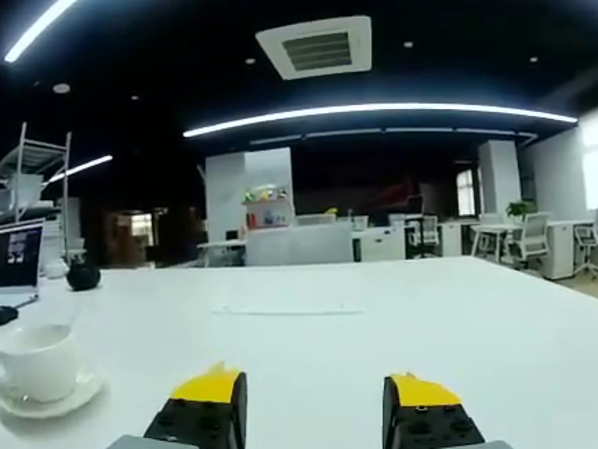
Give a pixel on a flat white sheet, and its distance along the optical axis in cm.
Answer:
(281, 312), 53.8 cm

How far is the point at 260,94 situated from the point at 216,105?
2.106ft

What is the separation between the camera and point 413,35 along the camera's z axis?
2094mm

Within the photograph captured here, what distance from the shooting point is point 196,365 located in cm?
32.2

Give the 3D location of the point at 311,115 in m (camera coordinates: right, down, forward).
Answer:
(0.175, -1.656, 4.197)

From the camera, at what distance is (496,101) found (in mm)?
3141

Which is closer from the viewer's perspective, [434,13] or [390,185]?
[434,13]

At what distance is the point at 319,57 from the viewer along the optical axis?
2.411 metres

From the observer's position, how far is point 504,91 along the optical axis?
282.5 cm

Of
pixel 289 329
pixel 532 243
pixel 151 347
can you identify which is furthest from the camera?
pixel 532 243

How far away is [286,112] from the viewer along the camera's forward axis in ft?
12.861

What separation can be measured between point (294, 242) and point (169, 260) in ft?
15.448

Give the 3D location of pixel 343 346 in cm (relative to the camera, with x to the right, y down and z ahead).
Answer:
(5.9, 16.4, 36.6)

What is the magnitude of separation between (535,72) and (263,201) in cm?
415.7

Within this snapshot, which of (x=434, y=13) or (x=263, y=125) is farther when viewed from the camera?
(x=263, y=125)

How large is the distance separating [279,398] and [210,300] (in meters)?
0.442

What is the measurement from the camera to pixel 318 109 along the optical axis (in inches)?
151.32

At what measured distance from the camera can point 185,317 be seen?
1.730ft
